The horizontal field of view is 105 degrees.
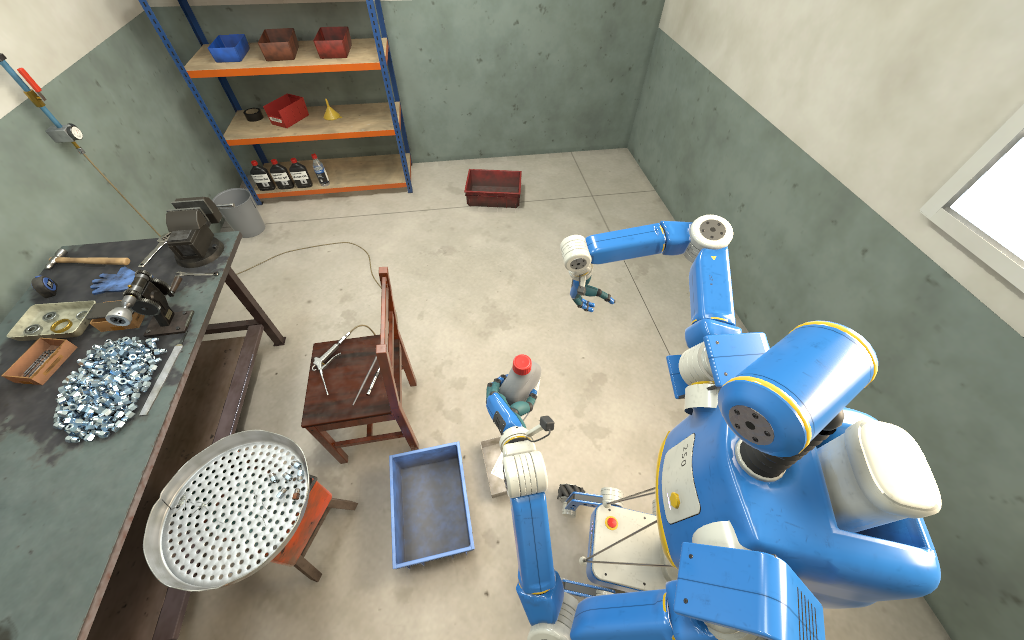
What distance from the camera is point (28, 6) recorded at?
1.711 m

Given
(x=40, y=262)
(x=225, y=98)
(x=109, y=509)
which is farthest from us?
(x=225, y=98)

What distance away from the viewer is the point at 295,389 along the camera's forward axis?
6.951ft

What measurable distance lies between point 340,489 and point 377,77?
9.274 feet

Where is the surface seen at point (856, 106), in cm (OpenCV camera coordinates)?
(141.9, -88.0, 162.8)

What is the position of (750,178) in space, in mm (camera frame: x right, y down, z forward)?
(1356, -804, 2246)

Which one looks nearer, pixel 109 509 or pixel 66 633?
pixel 66 633

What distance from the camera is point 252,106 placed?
116.39 inches

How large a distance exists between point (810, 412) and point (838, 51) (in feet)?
6.587

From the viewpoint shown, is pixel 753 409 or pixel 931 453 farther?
pixel 931 453

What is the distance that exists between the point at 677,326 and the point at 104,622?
281.5 cm

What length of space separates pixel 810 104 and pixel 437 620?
9.001ft

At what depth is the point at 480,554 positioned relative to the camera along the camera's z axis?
166.0 centimetres

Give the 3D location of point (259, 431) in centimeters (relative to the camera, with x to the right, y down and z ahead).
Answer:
(-85.3, 37.7, 133.4)

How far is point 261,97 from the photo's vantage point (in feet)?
9.580

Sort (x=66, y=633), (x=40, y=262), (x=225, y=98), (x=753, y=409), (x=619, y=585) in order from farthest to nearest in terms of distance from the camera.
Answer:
(x=225, y=98) > (x=40, y=262) > (x=619, y=585) > (x=66, y=633) > (x=753, y=409)

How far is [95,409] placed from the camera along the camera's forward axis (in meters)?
1.194

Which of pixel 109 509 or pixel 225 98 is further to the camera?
pixel 225 98

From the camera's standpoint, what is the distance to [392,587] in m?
1.584

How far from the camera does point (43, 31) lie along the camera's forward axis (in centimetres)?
176.3

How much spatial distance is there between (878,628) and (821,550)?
1.581 meters

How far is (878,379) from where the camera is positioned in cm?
166.8

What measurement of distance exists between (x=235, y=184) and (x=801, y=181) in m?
3.871
